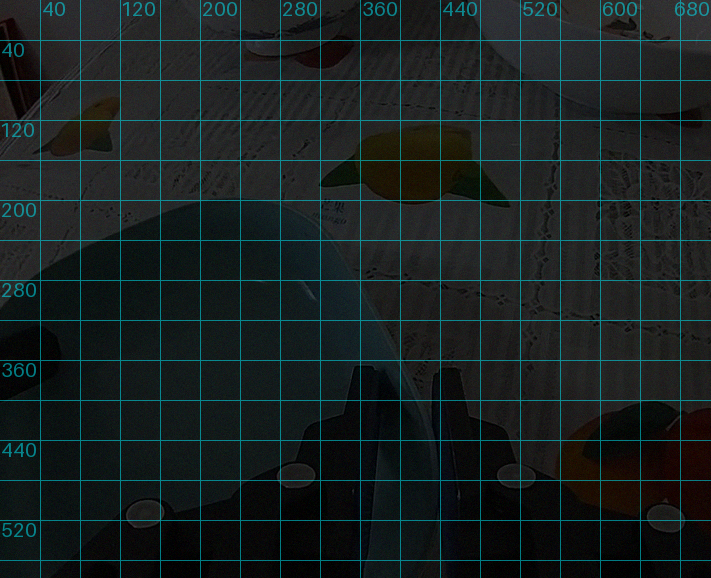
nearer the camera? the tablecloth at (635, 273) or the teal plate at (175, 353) teal plate
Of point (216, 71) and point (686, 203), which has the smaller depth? point (686, 203)
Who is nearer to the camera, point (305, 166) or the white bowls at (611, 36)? white bowls at (611, 36)
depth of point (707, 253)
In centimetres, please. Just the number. 18.6
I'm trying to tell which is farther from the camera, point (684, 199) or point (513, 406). point (684, 199)
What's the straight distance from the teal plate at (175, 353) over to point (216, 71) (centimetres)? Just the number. 24.3
